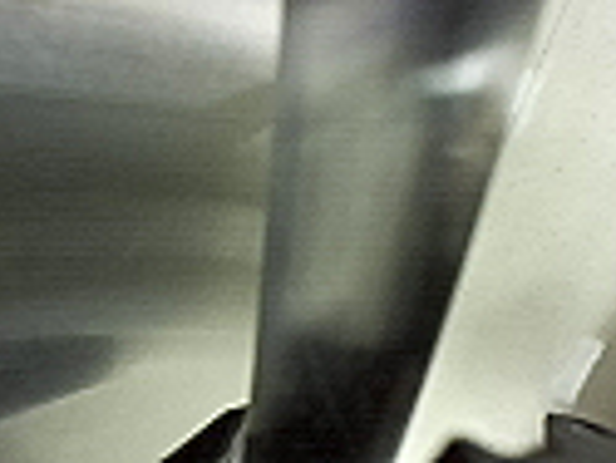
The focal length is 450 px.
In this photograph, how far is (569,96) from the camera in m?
0.638

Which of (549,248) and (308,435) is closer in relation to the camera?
(308,435)

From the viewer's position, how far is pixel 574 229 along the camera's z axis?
68.3 cm

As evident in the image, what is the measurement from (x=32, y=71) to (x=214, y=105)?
7.0cm

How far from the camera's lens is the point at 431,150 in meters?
0.061

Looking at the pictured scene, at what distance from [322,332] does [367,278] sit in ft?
0.042

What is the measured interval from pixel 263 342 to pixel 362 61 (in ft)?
0.168

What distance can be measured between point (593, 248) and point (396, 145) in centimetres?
77.4

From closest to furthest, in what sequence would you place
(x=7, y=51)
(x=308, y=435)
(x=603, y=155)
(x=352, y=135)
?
(x=352, y=135), (x=308, y=435), (x=7, y=51), (x=603, y=155)

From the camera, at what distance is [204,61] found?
0.191 meters

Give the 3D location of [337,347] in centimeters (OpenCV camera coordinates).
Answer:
(0.5, 2.0, 7.5)

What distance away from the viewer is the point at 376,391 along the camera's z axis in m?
0.080

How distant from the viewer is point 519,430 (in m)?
0.812

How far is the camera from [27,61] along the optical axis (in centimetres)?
15.2

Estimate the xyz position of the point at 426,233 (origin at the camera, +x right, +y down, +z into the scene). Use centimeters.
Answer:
(1.8, 0.0, 6.5)

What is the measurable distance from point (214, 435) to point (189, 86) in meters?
0.144

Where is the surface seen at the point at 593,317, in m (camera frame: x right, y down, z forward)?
(0.488, 0.147, 0.732)

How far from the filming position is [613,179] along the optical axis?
67.0 cm

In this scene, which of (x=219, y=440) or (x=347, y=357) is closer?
(x=347, y=357)

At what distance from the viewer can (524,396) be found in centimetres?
78.3

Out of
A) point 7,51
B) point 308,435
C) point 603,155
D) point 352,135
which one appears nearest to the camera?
point 352,135

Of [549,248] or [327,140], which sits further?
[549,248]

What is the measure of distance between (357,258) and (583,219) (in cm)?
74.9
